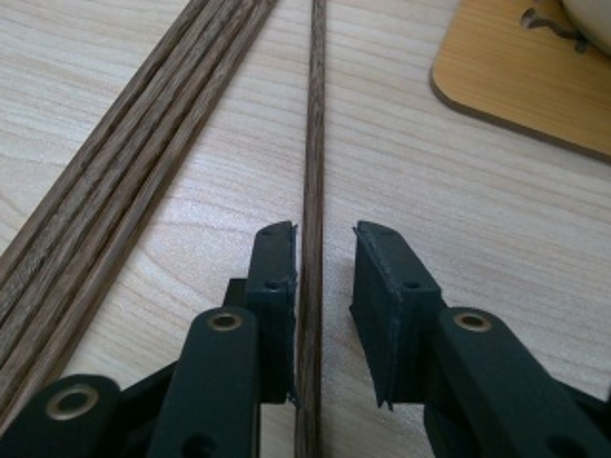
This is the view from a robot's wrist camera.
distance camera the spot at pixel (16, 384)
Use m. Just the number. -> 0.107
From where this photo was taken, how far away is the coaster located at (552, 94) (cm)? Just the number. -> 13.5
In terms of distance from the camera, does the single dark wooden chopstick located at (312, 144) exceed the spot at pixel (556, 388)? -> yep
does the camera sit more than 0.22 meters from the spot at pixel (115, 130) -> nope
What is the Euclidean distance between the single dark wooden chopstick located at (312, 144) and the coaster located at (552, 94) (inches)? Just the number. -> 3.1
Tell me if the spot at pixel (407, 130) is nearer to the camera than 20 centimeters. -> yep
